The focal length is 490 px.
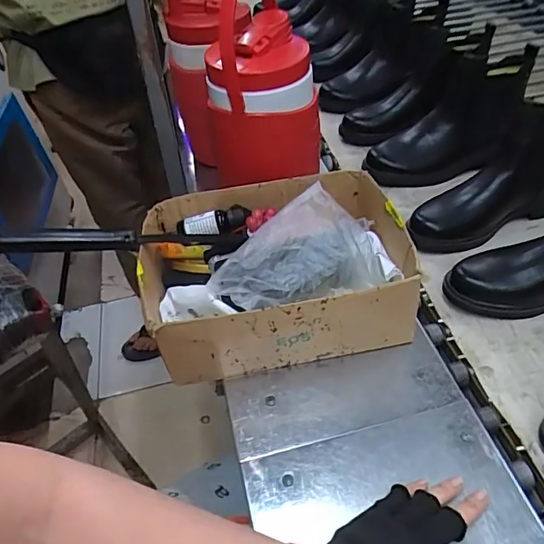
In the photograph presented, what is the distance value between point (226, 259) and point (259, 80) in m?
0.21

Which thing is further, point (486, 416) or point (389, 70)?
point (389, 70)

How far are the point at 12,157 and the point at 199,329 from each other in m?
1.38

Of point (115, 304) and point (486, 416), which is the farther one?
point (115, 304)

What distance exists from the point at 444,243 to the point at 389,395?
0.825 feet

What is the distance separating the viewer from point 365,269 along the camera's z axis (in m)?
0.50

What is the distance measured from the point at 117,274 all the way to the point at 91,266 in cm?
15.9

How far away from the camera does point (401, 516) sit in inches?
14.91

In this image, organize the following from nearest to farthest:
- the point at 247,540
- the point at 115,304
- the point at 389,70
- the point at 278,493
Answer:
1. the point at 247,540
2. the point at 278,493
3. the point at 389,70
4. the point at 115,304

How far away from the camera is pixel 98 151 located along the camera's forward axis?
3.445ft

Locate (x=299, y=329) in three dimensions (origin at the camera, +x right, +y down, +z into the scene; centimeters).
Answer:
(2.7, 5.6, 47.0)

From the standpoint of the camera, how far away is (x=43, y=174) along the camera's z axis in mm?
1593

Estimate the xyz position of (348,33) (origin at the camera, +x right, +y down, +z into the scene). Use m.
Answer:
(0.163, -0.508, 1.035)

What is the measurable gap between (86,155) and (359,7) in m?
0.67

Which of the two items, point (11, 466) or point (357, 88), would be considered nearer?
point (11, 466)

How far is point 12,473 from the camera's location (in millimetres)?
250

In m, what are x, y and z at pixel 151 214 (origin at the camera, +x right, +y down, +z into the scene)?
(-0.140, -0.066, 0.565)

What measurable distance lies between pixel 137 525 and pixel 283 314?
0.22 m

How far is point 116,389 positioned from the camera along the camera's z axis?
137.0 cm

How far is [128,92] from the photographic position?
101.3 centimetres

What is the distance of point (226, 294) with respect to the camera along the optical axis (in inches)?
18.94

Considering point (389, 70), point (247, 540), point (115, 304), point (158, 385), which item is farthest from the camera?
point (115, 304)

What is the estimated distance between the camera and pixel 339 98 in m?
0.94
